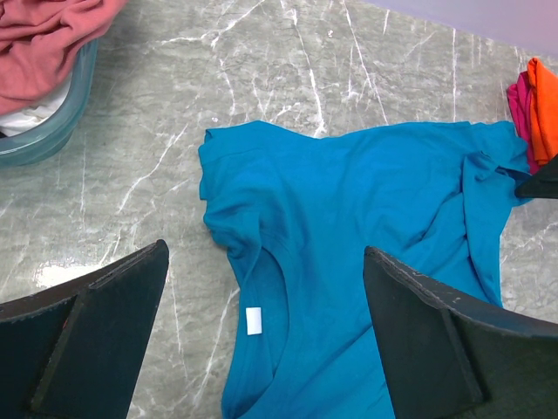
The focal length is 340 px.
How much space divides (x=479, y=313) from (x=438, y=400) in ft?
0.074

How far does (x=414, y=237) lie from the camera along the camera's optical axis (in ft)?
1.453

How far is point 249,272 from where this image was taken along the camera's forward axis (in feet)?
1.128

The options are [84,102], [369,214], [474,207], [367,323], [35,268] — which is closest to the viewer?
[84,102]

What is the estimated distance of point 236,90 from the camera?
44.1 centimetres

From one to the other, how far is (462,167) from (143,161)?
18.17 inches

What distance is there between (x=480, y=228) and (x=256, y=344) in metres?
0.369

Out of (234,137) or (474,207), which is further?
(474,207)

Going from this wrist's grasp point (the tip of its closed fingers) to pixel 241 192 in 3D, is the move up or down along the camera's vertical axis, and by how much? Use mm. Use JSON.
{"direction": "up", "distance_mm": 38}

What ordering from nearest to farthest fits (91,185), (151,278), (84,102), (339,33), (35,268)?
(151,278)
(84,102)
(35,268)
(91,185)
(339,33)

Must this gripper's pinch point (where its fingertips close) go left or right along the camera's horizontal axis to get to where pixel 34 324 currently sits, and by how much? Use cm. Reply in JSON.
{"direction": "left", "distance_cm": 4.4}

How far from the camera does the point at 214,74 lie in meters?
0.437

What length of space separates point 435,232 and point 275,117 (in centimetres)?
25.7

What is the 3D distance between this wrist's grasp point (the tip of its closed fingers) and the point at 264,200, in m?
0.226

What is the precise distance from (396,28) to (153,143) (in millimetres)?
467

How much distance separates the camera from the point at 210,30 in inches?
18.01

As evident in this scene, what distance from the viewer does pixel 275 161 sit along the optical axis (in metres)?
0.410

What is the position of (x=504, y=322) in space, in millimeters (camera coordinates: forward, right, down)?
(69, 46, 23)

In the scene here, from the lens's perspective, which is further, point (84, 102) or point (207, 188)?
point (207, 188)

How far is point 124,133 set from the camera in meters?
0.376

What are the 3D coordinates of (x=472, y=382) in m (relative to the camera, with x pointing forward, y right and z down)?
(0.065, 0.038, 0.033)

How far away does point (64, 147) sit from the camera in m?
0.351

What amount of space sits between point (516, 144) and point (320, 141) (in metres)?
0.376

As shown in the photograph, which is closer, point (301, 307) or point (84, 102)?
point (84, 102)

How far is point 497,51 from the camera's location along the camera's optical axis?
66.7 cm

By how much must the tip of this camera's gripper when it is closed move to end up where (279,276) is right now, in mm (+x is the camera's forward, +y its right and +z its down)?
(219, 8, 52)

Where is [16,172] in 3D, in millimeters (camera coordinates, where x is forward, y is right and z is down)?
(330, -256, -38)
